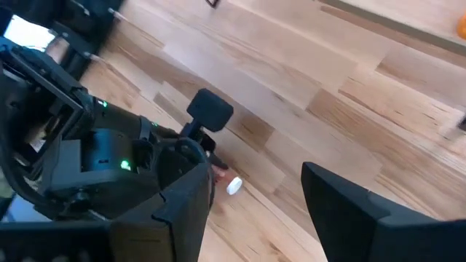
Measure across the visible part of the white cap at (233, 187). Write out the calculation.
Real size ~ 2.9 cm
Edges: (229, 193), (240, 178)
Apparent size = sqrt((240 - 229)**2 + (193 - 178)**2) = 19 px
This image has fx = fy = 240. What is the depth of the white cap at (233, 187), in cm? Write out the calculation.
Depth = focal length * real size / apparent size = 240 * 2.9 / 19 = 36.6 cm
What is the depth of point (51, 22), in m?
0.46
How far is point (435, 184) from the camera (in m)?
0.26
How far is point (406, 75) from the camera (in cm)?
29.0
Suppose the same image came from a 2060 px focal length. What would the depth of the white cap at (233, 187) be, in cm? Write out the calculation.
Depth = focal length * real size / apparent size = 2060 * 2.9 / 19 = 314.4 cm
